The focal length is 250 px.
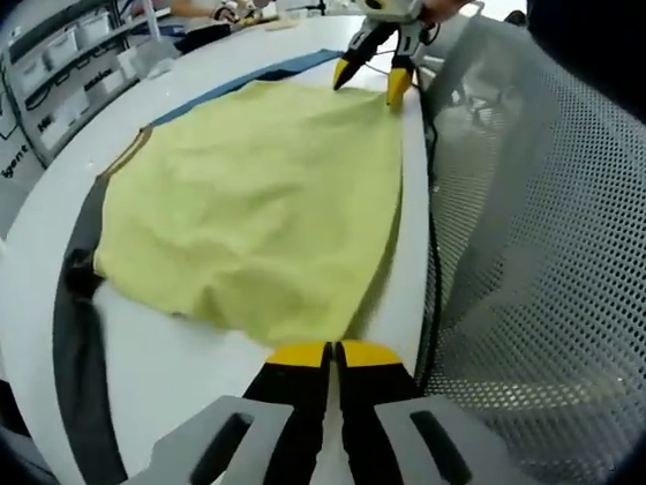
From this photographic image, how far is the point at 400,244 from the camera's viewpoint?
0.17m

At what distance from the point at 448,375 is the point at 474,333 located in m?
0.03

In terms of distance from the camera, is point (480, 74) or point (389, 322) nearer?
point (389, 322)

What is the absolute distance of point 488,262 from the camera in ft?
0.41

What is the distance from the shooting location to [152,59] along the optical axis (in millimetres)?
1278

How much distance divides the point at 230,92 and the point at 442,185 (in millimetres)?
363

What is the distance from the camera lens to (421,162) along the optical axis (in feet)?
0.70

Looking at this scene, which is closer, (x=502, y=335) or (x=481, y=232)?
(x=502, y=335)

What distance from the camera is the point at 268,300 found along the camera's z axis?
0.475 feet

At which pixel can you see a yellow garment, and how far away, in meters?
(257, 202), 0.191 meters

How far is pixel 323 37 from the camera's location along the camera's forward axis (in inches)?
23.95

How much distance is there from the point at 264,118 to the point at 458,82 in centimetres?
25.8

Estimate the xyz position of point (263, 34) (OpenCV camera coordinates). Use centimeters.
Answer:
(-29.6, -100.8, 84.9)

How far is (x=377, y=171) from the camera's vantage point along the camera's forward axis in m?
0.20

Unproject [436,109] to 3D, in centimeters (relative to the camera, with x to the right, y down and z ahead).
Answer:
(16.1, -18.6, 28.3)

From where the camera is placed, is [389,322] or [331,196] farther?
[331,196]

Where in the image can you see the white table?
(171, 370)

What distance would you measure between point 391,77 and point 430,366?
11.39 inches

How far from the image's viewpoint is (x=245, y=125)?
26.9cm
